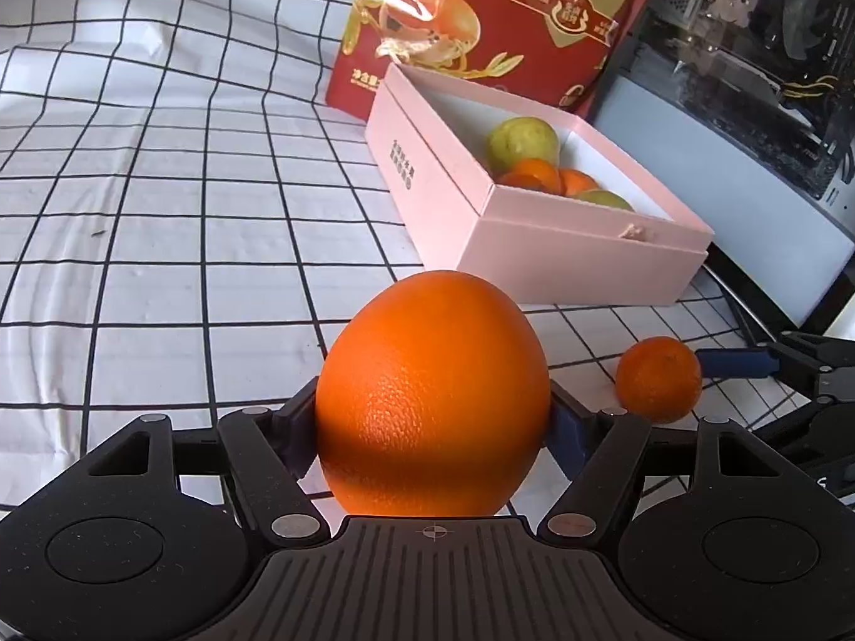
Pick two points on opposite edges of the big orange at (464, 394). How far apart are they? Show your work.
Physical size ≈ 6.1 cm
Opposite edges: (316, 394), (550, 394)
Size in pixels = 550 − 316 = 234 px
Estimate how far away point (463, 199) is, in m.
0.23
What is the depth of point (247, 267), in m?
0.21
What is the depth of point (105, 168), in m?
0.23
